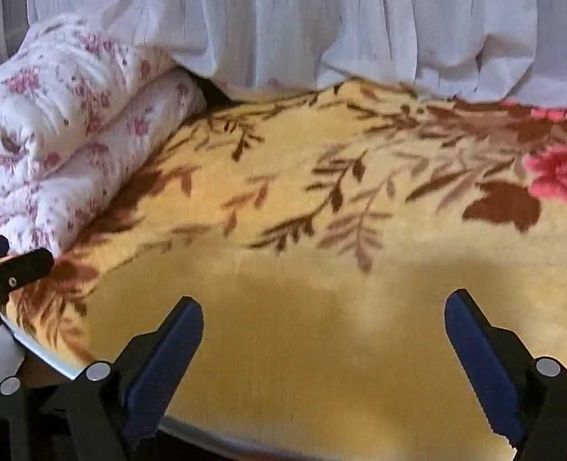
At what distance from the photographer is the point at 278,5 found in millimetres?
549

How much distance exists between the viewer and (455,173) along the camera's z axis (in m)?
0.41

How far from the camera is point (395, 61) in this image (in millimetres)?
555

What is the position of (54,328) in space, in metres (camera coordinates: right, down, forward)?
(-0.267, 0.116, 0.331)

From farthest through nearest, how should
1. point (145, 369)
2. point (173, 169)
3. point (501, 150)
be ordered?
1. point (173, 169)
2. point (501, 150)
3. point (145, 369)

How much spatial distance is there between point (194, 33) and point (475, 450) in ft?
2.43

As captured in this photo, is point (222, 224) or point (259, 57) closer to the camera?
point (222, 224)

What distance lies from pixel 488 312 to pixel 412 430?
11.2cm

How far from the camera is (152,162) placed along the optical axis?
62.5 cm

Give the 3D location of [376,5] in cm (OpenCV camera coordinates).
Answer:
(15.0, -38.2, 49.0)

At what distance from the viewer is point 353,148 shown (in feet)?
1.66

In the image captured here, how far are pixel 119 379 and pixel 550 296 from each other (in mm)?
302

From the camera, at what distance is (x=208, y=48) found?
24.33 inches

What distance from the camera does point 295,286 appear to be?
310mm

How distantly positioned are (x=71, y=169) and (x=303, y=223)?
0.38 meters

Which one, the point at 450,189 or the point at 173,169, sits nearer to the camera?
the point at 450,189

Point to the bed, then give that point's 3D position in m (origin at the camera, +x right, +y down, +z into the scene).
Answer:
[283, 324], at (-0.001, 0.076, 0.278)

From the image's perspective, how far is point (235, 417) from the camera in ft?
0.78
